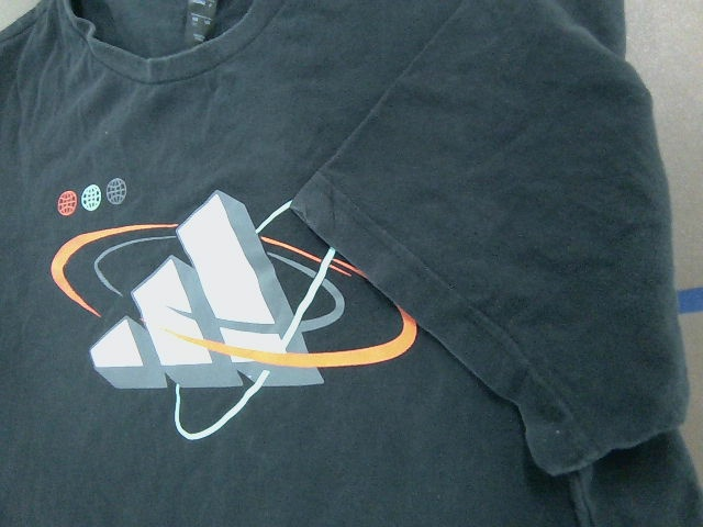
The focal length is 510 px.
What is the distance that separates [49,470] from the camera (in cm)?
33.4

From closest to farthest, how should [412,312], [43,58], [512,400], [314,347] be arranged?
[512,400]
[412,312]
[314,347]
[43,58]

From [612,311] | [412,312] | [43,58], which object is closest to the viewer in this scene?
[612,311]

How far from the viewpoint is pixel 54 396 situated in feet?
1.115

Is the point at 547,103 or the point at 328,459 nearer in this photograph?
the point at 547,103

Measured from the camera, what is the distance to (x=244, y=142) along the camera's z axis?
30.1cm

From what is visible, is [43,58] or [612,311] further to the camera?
[43,58]

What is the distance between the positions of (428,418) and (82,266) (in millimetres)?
250

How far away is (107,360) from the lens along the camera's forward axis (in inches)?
12.87

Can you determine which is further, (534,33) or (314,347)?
(314,347)

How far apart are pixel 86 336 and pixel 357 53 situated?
249 millimetres

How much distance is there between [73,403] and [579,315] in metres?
0.312

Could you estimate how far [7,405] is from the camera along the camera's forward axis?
357 millimetres

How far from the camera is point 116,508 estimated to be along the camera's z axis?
0.310m

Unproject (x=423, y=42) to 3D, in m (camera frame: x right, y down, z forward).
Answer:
(0.037, -0.115, 0.265)

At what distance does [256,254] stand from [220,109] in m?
0.094

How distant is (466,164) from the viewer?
0.247 meters

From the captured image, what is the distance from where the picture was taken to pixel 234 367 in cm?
29.0

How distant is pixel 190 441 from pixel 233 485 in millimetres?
37

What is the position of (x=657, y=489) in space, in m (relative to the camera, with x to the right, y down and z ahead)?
(0.124, 0.092, 0.205)

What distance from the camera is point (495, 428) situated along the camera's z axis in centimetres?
23.3

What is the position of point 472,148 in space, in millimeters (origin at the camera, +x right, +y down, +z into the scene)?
(58, -55, 246)

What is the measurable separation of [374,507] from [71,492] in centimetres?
20.7
